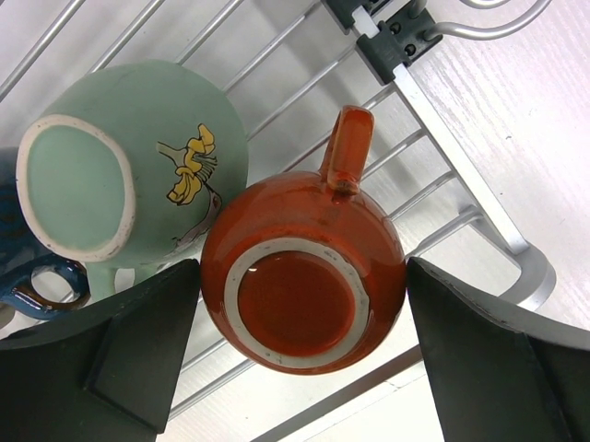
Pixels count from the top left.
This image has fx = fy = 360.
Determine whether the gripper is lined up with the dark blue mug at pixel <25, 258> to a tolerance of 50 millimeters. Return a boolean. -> false
